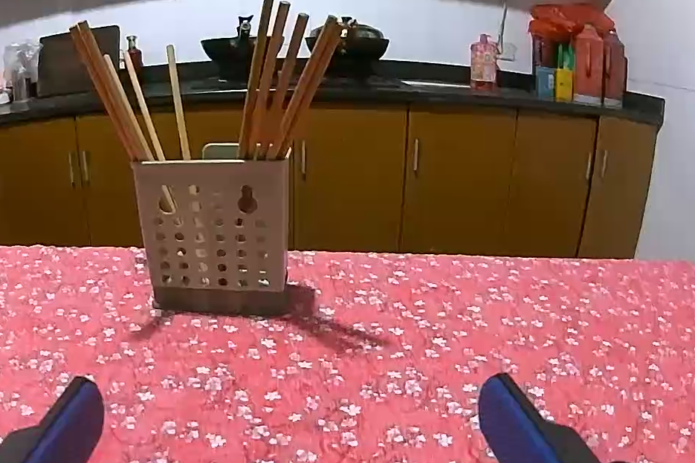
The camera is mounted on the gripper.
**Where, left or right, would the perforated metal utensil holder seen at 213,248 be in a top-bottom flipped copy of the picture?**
Left.

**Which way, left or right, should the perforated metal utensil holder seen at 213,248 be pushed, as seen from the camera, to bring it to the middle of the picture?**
Right.

